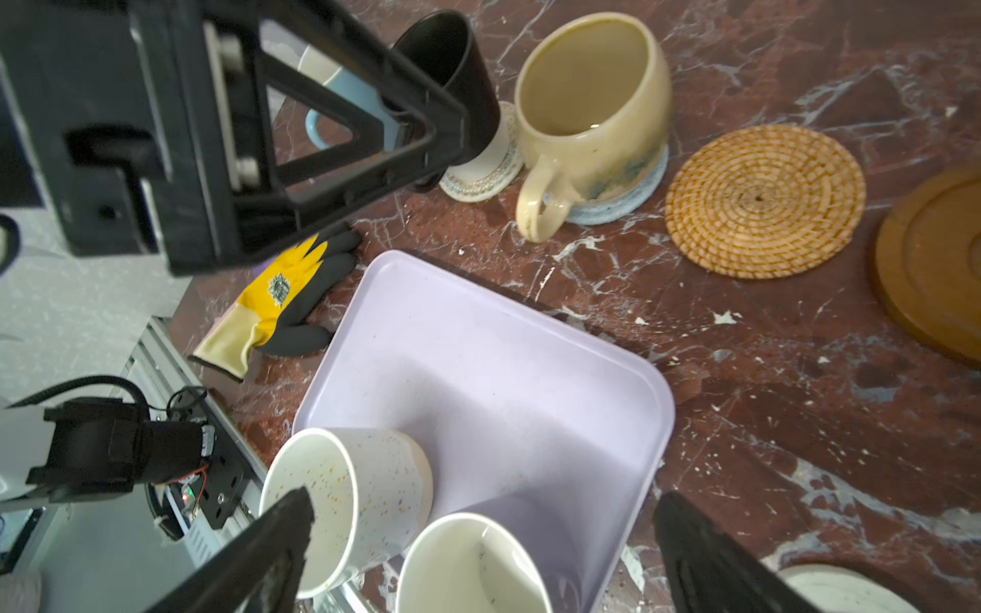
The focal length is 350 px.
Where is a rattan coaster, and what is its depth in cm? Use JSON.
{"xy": [764, 207], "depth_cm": 23.0}
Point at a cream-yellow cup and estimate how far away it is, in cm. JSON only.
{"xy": [594, 79], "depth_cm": 25.3}
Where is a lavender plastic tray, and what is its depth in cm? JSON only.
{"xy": [536, 414], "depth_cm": 26.3}
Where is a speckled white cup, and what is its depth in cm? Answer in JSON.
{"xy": [363, 471], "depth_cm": 21.3}
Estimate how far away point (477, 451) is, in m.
0.28
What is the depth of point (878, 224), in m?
0.20
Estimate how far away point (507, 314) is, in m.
0.29
